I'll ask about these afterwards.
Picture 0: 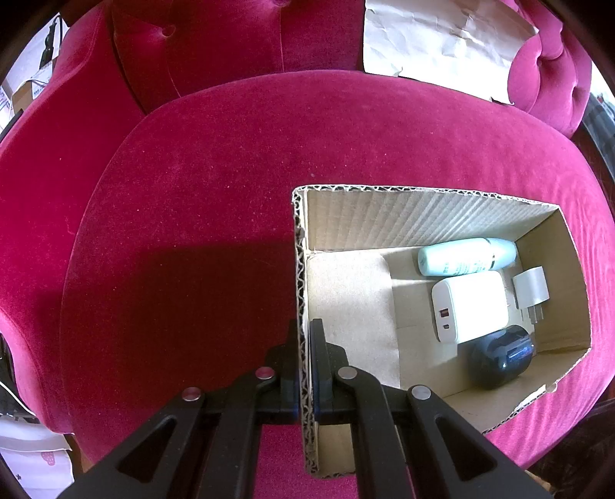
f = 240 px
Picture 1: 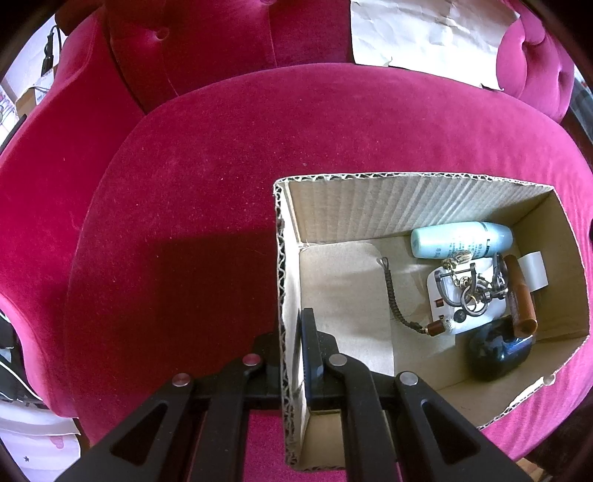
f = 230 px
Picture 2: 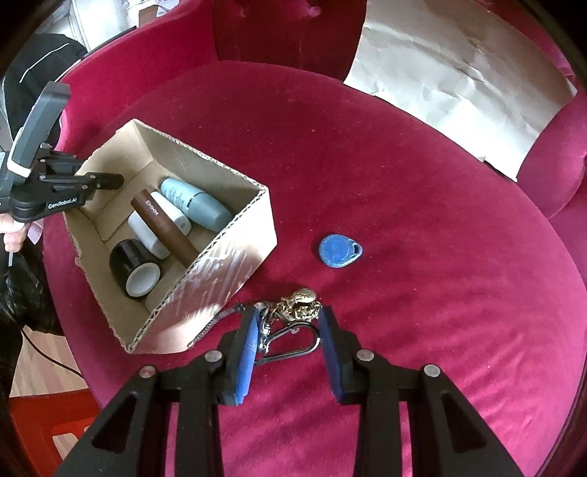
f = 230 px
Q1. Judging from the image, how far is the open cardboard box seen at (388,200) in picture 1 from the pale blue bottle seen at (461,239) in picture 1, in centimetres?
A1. 6.3

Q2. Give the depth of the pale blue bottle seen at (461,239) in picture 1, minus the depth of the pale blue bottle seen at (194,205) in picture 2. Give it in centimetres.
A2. -4.8

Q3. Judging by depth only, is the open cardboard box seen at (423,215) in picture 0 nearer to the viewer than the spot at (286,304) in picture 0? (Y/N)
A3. Y

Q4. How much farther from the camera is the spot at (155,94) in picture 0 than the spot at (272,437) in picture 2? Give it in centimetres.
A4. 15.0

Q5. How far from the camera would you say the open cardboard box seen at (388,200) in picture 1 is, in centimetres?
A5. 10.5

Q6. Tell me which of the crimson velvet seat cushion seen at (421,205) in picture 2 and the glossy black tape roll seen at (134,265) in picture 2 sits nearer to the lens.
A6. glossy black tape roll

